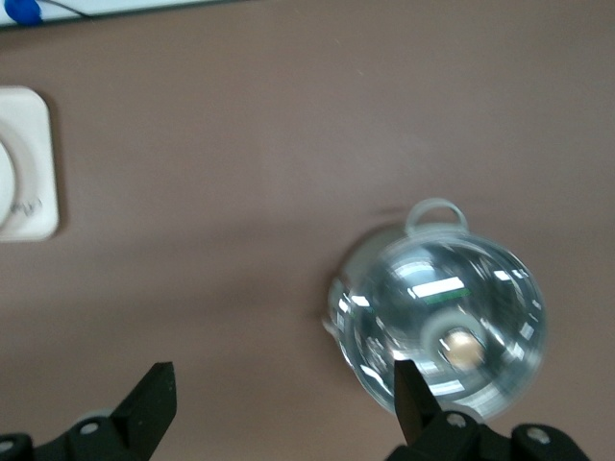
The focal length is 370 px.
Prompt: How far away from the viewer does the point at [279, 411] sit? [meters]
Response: 0.596 m.

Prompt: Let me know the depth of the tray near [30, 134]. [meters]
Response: 0.558 m.

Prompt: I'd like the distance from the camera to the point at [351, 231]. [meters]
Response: 0.567 m.

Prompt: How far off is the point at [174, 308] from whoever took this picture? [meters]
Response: 0.581 m.

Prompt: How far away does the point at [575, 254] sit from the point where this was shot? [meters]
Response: 0.569 m.

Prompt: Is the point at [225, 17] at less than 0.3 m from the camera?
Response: Nope.

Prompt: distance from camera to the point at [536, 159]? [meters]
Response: 0.554 m.

